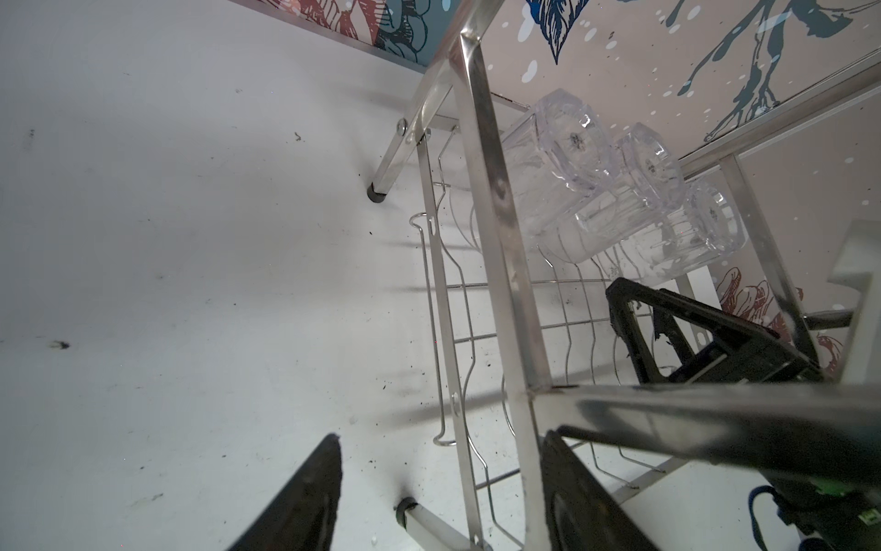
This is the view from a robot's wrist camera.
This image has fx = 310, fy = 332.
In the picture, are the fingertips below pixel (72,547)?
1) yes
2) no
2
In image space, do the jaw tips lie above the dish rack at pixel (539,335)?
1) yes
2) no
2
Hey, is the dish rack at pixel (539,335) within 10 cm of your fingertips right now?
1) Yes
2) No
1
